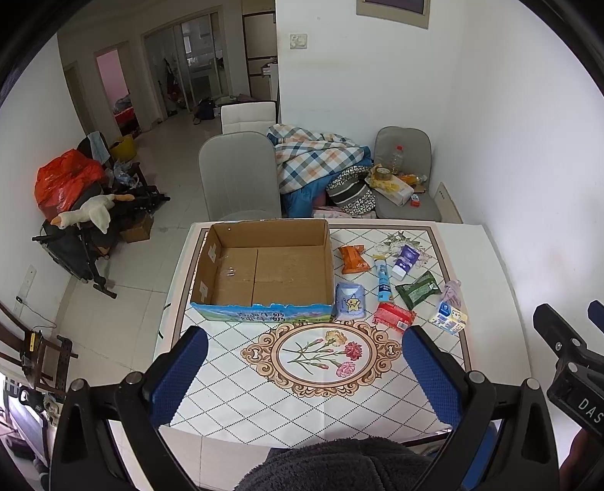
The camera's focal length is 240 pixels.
Camera distance of the red pack @ (394, 316), in centimetres?
Answer:
About 55.0 cm.
Depth check: is the checked quilt @ (314, 158) in front of the purple-white tube @ (405, 261) from the camera's point of view? True or false?
Answer:
False.
distance from camera to the patterned tablecloth @ (322, 358), in centimetres?
Answer:
About 51.7 cm.
Tell me the distance from the camera to the blue tube @ (383, 283). Measure in centimetres.
Answer:
About 60.4 cm.
What's the range from the camera to the small blue-white pack @ (450, 317), in centimetres?
Answer:
About 49.9 cm.
Would the orange pack @ (353, 259) be more than 44 cm from the camera in this shot? True or false?
Answer:
True.
So how far away from us is the pale blue star pack @ (351, 301) in this picture, in centimetres?
Answer:
About 58.3 cm.
Tell me the distance from the viewpoint to the lilac cloth @ (453, 292). Measure in centimetres.
Answer:
About 56.5 cm.
